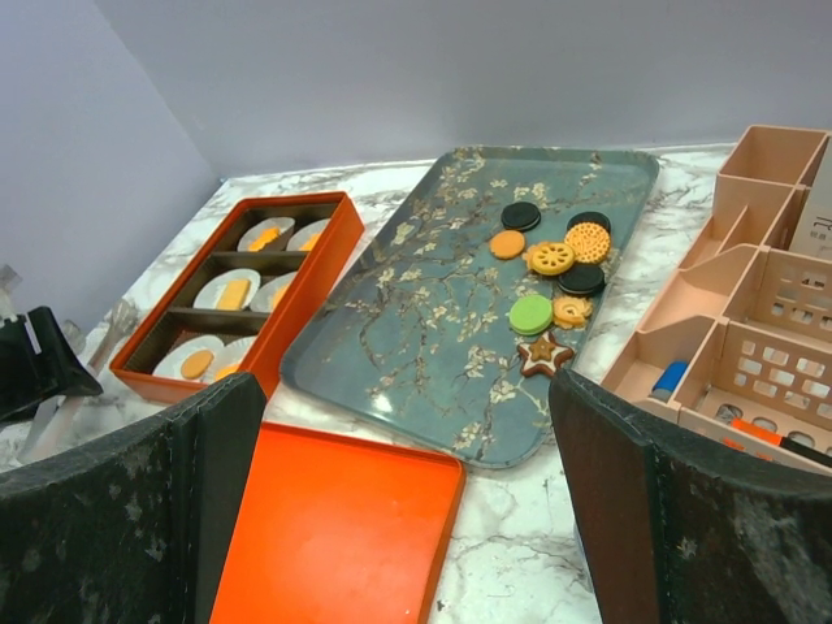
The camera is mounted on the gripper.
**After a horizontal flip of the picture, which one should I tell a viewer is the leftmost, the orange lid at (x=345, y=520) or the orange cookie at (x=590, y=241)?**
the orange cookie

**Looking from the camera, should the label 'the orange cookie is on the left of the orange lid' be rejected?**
yes

